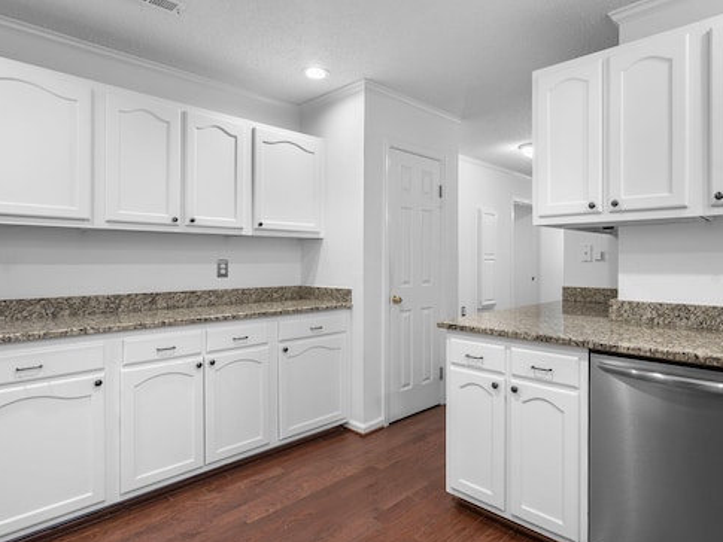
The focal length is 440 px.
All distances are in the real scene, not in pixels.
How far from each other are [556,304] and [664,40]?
5.64 feet

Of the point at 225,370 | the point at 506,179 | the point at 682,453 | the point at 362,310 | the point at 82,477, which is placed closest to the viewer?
the point at 682,453

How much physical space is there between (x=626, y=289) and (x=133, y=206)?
2.65 meters

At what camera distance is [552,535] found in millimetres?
1751

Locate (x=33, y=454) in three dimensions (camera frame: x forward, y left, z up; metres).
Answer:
(2.01, 1.39, -0.79)

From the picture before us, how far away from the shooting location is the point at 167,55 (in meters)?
2.80

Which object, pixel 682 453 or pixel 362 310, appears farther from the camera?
pixel 362 310

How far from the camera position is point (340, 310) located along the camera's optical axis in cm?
317

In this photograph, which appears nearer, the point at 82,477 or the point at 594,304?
the point at 82,477

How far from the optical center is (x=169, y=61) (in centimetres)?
288

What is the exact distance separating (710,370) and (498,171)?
4.50 meters

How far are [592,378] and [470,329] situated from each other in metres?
0.55

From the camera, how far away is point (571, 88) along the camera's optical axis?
1.97 meters

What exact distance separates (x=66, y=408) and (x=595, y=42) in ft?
10.7

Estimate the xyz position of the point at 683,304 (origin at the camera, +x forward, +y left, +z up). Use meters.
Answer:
(1.87, -1.47, -0.15)

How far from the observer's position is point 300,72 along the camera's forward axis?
295 centimetres

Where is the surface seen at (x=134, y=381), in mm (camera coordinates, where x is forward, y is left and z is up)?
(2285, 1108, -550)

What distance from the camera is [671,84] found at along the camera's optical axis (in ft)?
5.54

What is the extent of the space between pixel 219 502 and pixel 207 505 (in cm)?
6

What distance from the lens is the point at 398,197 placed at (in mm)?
3302

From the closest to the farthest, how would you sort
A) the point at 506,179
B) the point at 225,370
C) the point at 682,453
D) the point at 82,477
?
the point at 682,453
the point at 82,477
the point at 225,370
the point at 506,179

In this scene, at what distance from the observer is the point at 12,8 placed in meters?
2.32

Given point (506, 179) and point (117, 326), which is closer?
point (117, 326)
